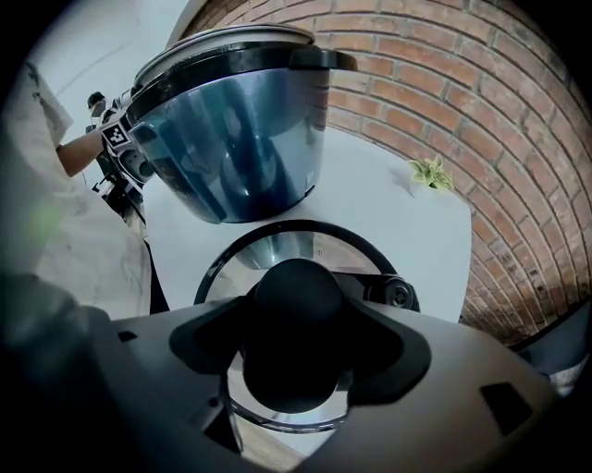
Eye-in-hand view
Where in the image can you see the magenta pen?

The camera can't see the magenta pen from here.

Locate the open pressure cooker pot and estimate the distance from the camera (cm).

column 232, row 139, 10 cm

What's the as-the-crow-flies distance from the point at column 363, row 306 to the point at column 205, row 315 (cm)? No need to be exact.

Roughly 10 cm.

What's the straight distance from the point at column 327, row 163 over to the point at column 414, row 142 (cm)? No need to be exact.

Roughly 25 cm.

